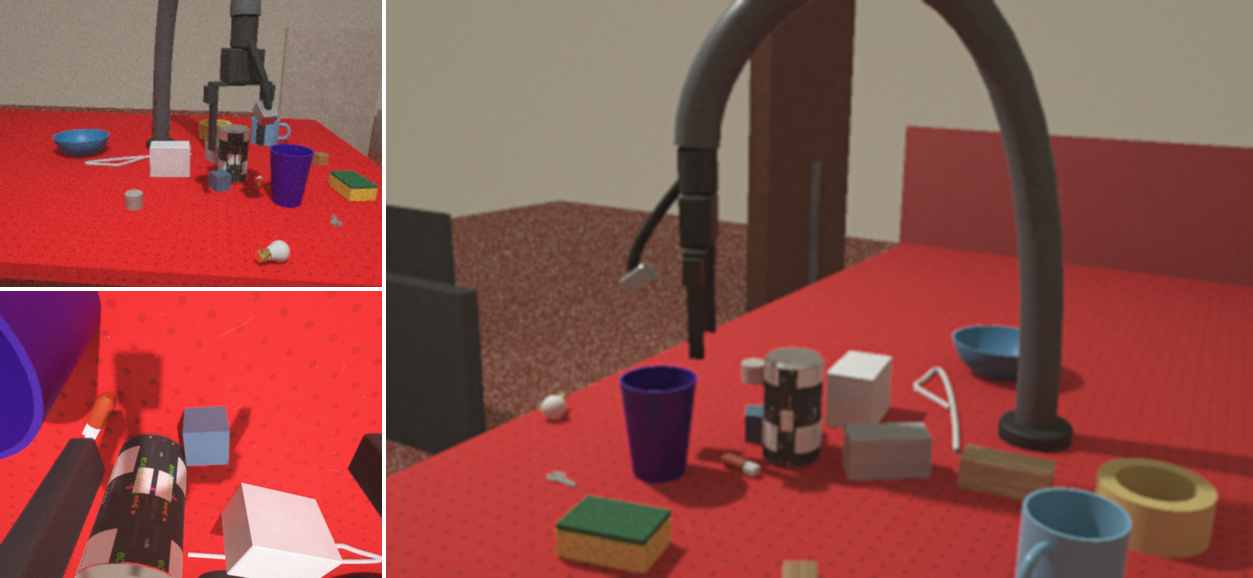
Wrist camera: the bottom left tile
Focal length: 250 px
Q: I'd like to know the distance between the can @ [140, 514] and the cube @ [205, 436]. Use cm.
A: 7.1 cm
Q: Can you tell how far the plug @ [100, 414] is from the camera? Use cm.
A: 20.0 cm
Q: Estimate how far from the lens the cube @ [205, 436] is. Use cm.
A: 18.6 cm
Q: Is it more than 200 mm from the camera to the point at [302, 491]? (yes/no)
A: Yes
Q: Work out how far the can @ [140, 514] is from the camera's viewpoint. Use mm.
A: 160 mm
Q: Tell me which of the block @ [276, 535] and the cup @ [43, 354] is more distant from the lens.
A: The block
